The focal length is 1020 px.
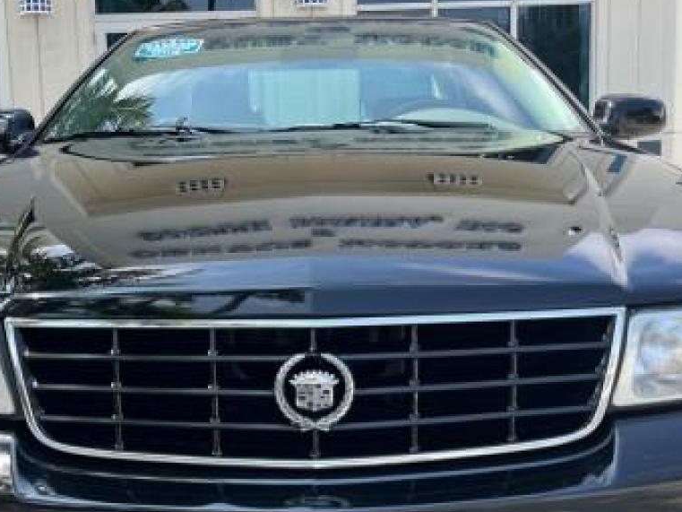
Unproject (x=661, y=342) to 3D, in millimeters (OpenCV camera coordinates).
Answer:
(577, 156, 1858)

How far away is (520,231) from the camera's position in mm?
1950

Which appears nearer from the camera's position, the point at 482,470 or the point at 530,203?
the point at 482,470

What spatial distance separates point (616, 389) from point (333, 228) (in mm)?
585

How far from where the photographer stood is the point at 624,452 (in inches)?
69.8

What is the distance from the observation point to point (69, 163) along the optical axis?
2.65m

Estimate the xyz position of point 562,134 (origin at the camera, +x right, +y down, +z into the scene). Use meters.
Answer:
(0.64, -0.35, 3.00)

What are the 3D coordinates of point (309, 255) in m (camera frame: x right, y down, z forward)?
(-0.06, 0.00, 1.79)

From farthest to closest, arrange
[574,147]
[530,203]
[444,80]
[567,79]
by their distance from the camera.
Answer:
[567,79] → [444,80] → [574,147] → [530,203]

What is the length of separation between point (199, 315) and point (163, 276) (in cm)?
11

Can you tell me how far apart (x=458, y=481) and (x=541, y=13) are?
31.9 feet

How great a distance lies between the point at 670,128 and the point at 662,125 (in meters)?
6.45

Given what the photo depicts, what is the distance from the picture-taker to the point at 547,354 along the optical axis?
182 cm

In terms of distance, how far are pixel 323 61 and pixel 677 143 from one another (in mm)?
7076

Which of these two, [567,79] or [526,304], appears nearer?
[526,304]

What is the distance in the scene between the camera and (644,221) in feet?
6.95

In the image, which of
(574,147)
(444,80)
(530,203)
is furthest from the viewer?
(444,80)

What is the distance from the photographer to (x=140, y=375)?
5.86 ft

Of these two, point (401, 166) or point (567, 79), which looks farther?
point (567, 79)

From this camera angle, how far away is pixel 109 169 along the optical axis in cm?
250

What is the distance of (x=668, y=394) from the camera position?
186cm

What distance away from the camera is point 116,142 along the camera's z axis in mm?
2895

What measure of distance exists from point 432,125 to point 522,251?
47.3 inches
